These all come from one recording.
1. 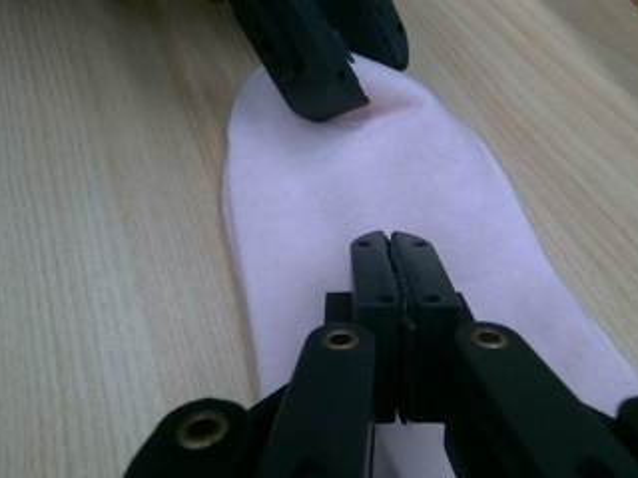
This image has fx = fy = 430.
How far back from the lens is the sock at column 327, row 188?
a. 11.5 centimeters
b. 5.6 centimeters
a
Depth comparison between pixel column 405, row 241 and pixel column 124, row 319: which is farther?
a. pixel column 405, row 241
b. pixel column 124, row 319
b
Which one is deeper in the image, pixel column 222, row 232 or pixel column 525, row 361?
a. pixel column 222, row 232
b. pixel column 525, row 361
a
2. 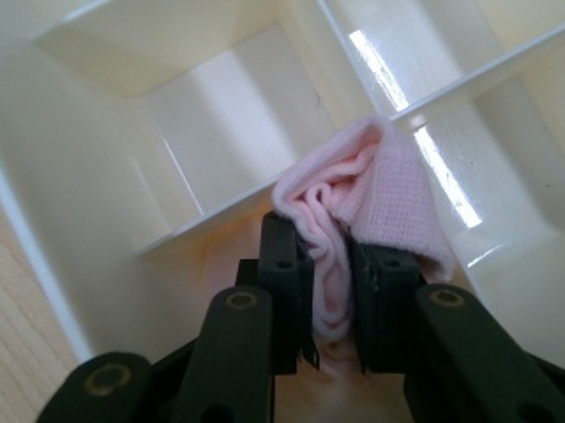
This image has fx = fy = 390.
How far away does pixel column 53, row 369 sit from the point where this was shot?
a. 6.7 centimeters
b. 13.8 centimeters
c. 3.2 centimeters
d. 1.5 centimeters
b
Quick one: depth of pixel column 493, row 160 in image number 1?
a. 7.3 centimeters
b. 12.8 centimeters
b
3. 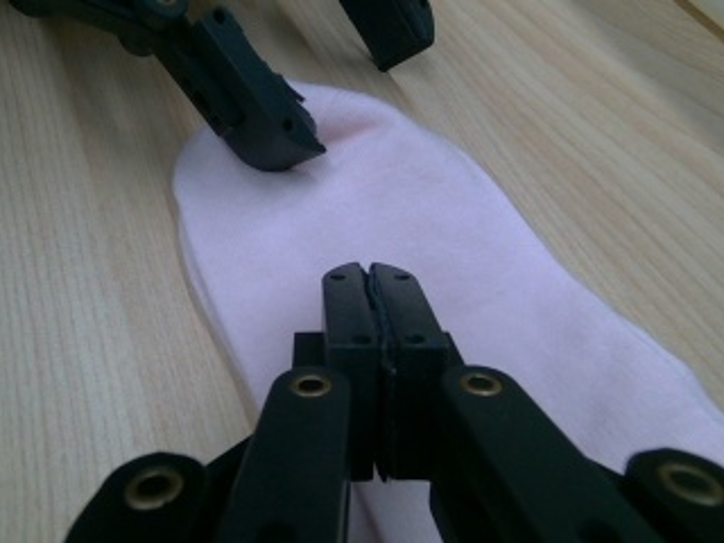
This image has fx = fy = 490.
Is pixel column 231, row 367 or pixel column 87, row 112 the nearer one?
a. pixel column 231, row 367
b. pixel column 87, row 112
a
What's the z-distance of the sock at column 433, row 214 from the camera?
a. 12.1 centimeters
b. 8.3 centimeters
a
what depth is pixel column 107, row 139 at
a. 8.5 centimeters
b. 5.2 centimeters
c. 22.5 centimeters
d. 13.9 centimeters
d
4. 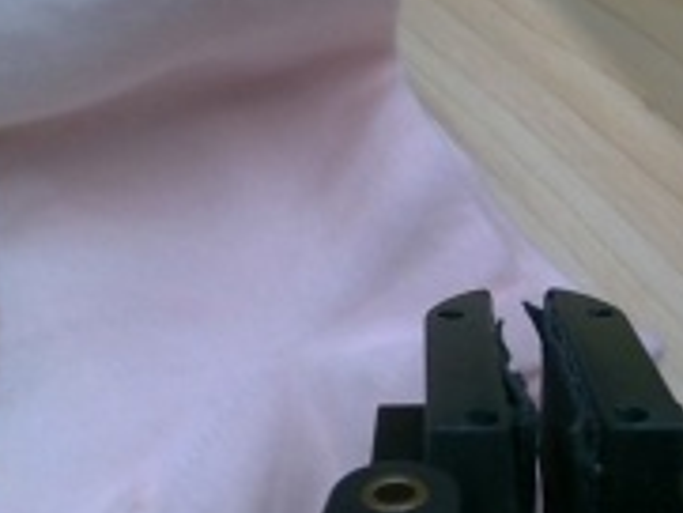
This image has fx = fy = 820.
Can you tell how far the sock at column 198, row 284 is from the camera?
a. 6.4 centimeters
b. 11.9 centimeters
b
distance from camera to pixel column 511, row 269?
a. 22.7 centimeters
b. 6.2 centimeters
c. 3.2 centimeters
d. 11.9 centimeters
d
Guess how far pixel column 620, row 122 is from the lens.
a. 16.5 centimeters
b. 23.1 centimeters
a
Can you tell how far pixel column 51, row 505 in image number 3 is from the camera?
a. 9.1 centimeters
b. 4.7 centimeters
a
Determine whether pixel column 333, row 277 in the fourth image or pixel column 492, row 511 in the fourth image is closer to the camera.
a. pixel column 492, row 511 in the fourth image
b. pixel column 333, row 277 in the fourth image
a
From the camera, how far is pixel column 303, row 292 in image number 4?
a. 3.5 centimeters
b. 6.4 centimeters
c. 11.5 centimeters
c
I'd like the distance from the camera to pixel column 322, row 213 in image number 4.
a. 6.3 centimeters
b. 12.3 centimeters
b
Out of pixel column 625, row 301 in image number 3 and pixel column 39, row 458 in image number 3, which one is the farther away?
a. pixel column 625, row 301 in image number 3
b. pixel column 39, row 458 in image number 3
a
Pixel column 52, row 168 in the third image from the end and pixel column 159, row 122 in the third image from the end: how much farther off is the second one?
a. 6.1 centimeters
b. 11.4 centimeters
a
